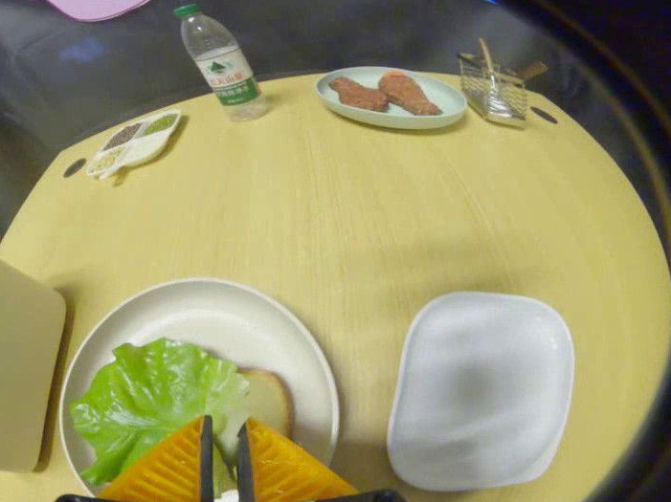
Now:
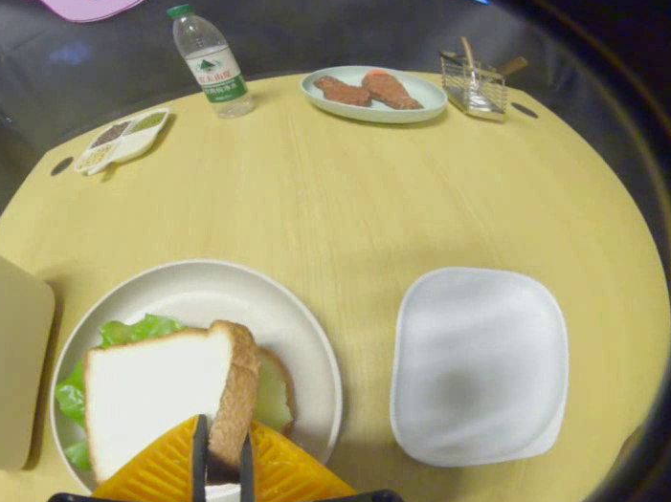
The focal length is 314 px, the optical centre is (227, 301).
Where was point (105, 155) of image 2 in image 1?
[117, 158]
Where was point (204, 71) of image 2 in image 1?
[214, 73]
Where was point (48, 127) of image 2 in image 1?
[60, 127]
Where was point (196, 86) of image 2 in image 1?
[208, 87]
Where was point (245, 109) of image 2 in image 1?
[258, 112]
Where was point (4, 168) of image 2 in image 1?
[17, 168]
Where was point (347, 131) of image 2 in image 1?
[363, 137]
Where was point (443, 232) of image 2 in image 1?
[457, 248]
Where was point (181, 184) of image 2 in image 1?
[192, 190]
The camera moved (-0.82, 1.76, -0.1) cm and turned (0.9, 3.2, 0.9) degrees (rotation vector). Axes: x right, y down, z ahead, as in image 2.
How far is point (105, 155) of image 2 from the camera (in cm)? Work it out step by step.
Same point in image 1: (117, 158)
Lens distortion: too large to triangulate
Depth ≈ 42.8 cm
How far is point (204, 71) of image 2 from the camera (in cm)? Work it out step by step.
Same point in image 1: (214, 73)
Lens distortion: too large to triangulate
Depth ≈ 31.3 cm
